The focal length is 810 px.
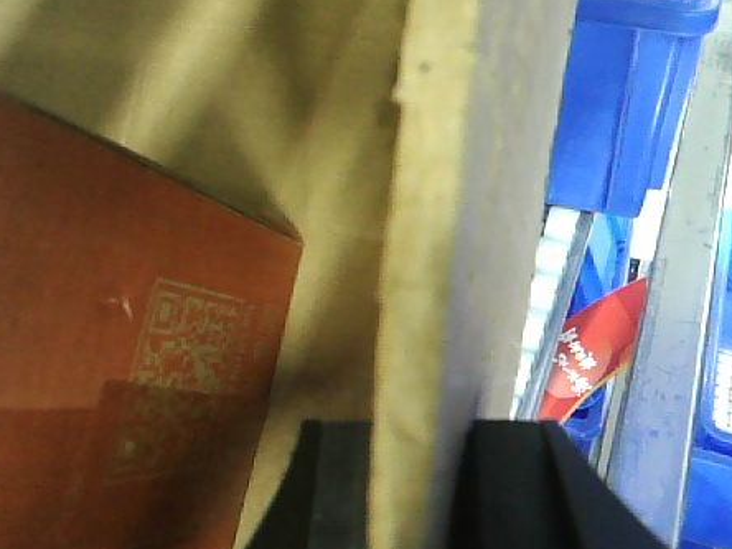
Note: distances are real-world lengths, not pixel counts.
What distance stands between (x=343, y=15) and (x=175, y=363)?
140 mm

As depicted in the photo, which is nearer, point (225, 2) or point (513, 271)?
point (513, 271)

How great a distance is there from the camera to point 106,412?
0.580ft

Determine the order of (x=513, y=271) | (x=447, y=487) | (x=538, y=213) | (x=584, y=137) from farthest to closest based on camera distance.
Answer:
(x=584, y=137) > (x=538, y=213) > (x=513, y=271) > (x=447, y=487)

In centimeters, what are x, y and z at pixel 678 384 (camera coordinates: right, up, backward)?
(17.7, -6.3, -45.0)

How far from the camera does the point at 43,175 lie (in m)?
0.145

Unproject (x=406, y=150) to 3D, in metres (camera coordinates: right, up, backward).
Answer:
(0.004, 0.011, -0.073)

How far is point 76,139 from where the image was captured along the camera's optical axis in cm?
14.8

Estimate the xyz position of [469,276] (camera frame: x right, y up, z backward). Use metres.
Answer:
(0.011, 0.000, -0.086)

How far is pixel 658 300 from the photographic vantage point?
0.494m

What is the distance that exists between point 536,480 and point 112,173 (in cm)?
10.3

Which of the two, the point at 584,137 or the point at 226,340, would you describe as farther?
the point at 584,137

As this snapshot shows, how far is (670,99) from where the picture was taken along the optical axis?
0.494 m

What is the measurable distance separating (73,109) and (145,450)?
0.490 feet

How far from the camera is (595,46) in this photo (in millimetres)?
449

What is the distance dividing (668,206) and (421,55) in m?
0.497

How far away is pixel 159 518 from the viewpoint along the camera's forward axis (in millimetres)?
209

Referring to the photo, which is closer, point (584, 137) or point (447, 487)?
point (447, 487)

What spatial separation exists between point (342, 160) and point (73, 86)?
0.336 ft

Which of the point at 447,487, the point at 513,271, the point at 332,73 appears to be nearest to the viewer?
the point at 447,487

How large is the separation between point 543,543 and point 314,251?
0.186 m

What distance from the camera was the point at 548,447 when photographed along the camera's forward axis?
0.101m

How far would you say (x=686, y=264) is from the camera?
0.510 meters
